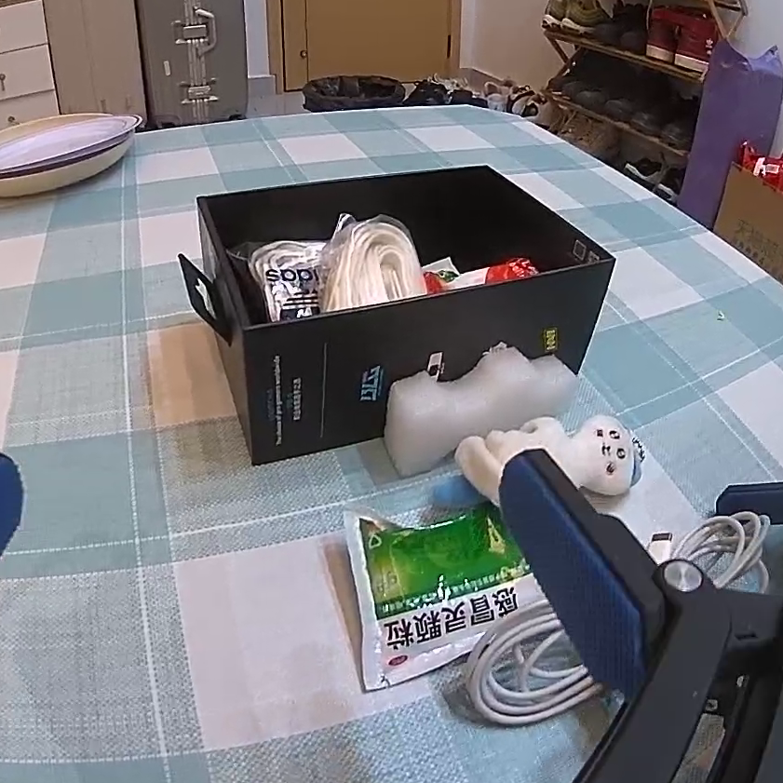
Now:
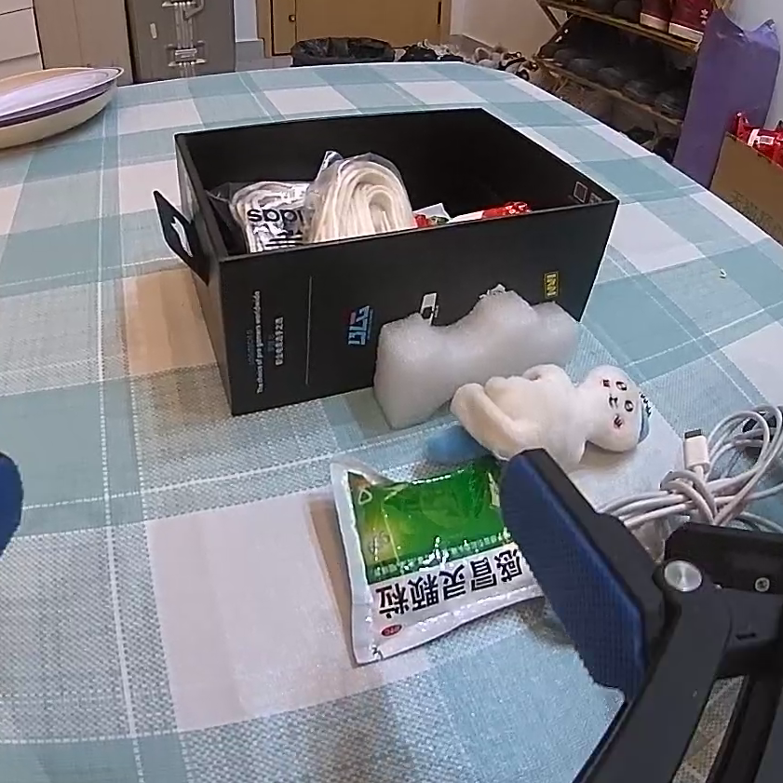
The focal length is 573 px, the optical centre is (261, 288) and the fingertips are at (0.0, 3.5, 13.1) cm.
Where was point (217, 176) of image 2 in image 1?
[236, 235]
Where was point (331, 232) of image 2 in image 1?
[345, 293]
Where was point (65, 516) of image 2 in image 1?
[98, 556]
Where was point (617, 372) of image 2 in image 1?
[611, 422]
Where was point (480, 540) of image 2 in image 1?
[479, 579]
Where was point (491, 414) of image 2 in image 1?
[489, 465]
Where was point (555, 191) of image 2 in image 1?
[555, 248]
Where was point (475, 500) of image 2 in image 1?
[475, 543]
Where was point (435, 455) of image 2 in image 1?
[439, 501]
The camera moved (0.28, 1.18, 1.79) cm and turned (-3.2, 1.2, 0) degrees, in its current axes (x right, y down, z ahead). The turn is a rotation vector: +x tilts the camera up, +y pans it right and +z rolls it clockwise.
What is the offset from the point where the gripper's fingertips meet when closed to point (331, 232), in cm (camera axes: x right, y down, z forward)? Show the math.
Match in image 1: (345, 293)
Lens distortion: small
With the camera's turn undone = (345, 293) rotated by (3.2, -1.2, 0) degrees = (333, 261)
Shift in y = 261 - 232 = 29 px
Pixels from centre = 261 - 288 = -27 px
Depth = (focal length × move down - pixels from centre × move ahead) / shift = (573 × 1.18 - (-27) × 1.79) / 29 = (676.14 - (-48.33)) / 29 = 724.47 / 29 = 25.0 cm
Right of the camera = (x - centre x) × depth / focal length = (331 - 261) × 25.0 / 573 = 3.1 cm
Down from the camera = (y - centre y) × depth / focal length = (232 - 288) × 25.0 / 573 = -2.4 cm
Offset = (right, down, depth) - fingertips = (3.1, -2.4, 25.0) - (0.0, 3.5, 13.1) = (3.1, -5.9, 11.9) cm
Is that point where the fingertips would close? no
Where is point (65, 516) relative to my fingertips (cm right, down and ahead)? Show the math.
Match in image 1: (98, 556)
Lens distortion: significant, but it mostly cancels in the depth
With the camera's turn undone = (98, 556) rotated by (3.2, -1.2, 0) degrees = (89, 519)
Shift in x = 89 - 65 = 24 px
Pixels from centre = 89 - 261 = -172 px
Depth = (focal length × move right - pixels from centre × move ahead) / shift = (573 × 0.28 - (-172) × 1.79) / 24 = (160.44 - (-307.88)) / 24 = 468.32 / 24 = 19.5 cm
Right of the camera ≈ -7.4 cm
Down from the camera ≈ 8.6 cm
Offset = (right, down, depth) - fingertips = (-7.4, 8.6, 19.5) - (0.0, 3.5, 13.1) = (-7.4, 5.1, 6.4) cm
Is that point where the fingertips would close? no
